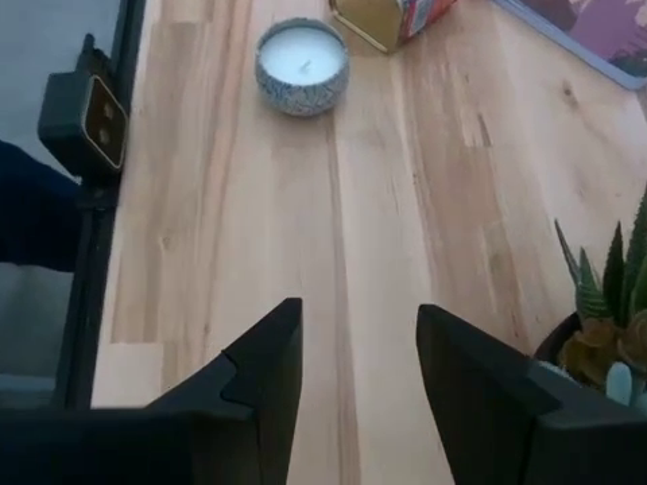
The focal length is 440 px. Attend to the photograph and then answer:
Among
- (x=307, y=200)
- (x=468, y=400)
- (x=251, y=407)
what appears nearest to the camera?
(x=251, y=407)

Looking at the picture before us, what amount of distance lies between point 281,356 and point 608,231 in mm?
278

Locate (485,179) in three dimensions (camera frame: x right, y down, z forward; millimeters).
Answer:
(107, -41, 288)

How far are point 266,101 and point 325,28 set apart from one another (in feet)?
0.20

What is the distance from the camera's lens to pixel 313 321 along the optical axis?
0.821 ft

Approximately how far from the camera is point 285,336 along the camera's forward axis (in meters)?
0.08

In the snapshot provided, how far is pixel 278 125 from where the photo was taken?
0.30 meters

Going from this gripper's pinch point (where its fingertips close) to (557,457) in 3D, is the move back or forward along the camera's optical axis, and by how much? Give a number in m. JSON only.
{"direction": "back", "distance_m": 0.055}

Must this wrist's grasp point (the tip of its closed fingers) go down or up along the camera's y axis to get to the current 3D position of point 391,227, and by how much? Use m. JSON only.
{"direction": "up", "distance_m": 0.029}

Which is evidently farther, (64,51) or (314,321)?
(64,51)

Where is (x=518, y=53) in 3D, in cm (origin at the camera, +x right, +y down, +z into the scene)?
(14.8, -14.4, 32.9)

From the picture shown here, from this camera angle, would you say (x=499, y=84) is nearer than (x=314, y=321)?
No

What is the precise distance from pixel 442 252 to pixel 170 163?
0.18 metres

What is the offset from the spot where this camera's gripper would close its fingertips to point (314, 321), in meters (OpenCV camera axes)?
(-0.016, 0.026, 0.141)

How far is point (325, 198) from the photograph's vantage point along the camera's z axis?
11.00 inches

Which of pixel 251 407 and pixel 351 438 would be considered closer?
pixel 251 407

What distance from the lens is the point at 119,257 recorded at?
0.26 m

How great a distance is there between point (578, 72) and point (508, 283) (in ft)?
0.60

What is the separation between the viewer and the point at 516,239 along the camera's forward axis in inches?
10.72

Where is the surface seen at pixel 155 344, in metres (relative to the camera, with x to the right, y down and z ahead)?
(-0.094, 0.057, 0.243)

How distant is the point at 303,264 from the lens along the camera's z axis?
26.3 cm

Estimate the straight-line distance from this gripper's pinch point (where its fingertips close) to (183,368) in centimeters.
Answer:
16.4

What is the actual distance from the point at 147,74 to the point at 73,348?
19.4 centimetres

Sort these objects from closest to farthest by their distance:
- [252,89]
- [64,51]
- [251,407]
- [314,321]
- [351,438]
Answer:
[251,407]
[351,438]
[314,321]
[252,89]
[64,51]

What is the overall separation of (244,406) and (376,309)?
201 millimetres

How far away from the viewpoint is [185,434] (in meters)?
0.04

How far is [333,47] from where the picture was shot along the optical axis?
285 mm
